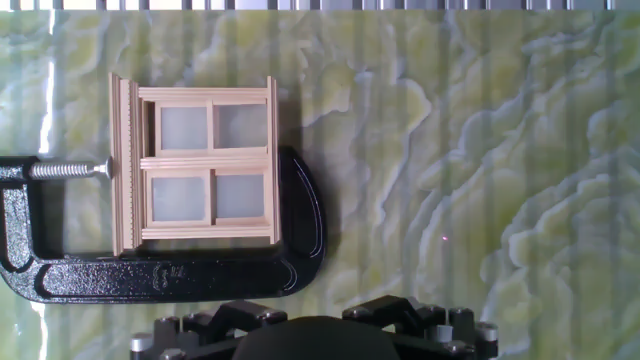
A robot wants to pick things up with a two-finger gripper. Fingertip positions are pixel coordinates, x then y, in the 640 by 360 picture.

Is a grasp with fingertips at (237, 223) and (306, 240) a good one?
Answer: Yes

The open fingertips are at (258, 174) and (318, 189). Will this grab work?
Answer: No

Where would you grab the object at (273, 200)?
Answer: [[256, 209], [292, 226]]

